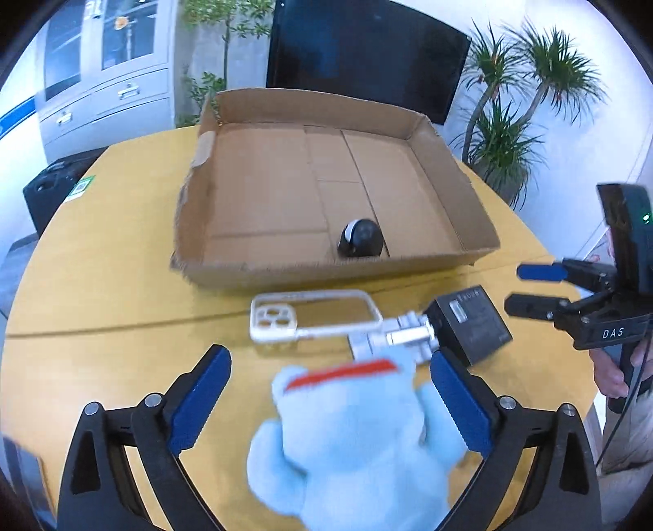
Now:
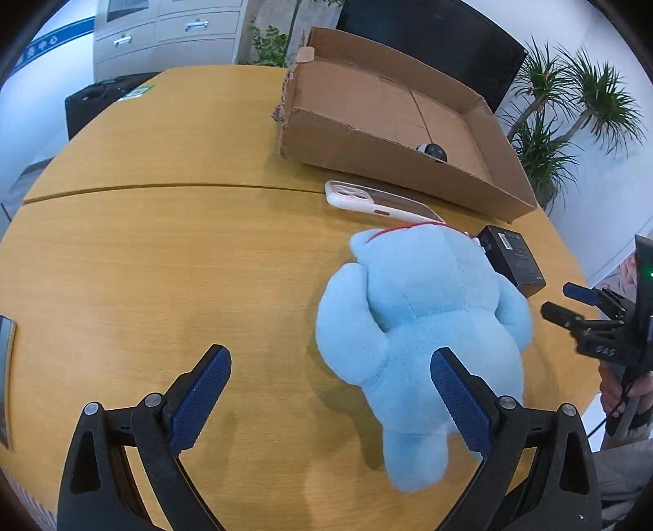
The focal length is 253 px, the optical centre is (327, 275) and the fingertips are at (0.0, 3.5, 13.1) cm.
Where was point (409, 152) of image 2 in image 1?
[324, 264]
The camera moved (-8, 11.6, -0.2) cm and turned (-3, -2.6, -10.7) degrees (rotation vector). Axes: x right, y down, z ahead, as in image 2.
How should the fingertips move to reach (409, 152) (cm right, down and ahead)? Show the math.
In image 1: (324, 264)
Lens distortion: too large to triangulate
Estimated depth ≈ 25.0 cm
Right of the camera ≈ 9.3 cm
Down from the camera ≈ -13.9 cm
From the fingertips = (right, down, depth) − fingertips = (9.3, -13.9, 25.0) − (0.0, 3.5, 13.1) = (9.3, -17.4, 11.9) cm
Between the fingers? no
